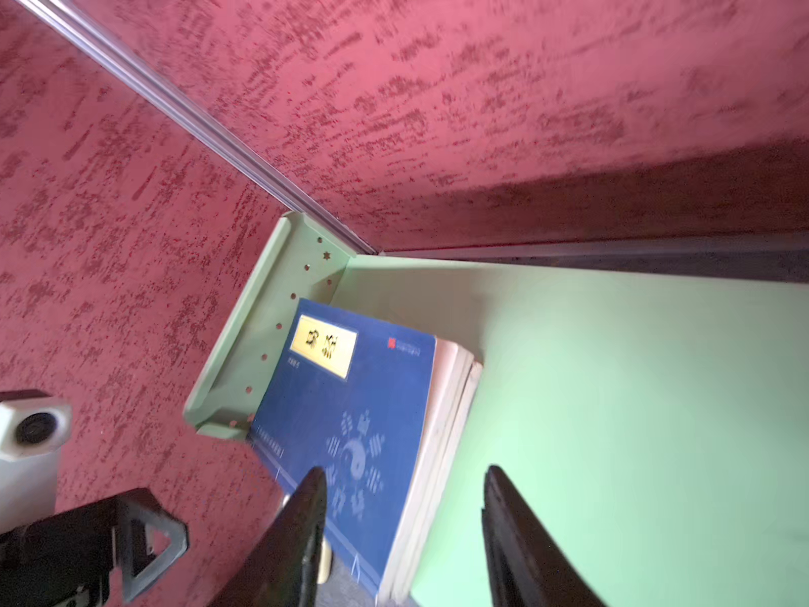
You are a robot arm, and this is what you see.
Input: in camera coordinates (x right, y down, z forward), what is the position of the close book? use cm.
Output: (-2.4, 7.0, 22.5)
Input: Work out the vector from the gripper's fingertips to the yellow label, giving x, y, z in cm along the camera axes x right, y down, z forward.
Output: (-6.4, -1.6, 18.6)
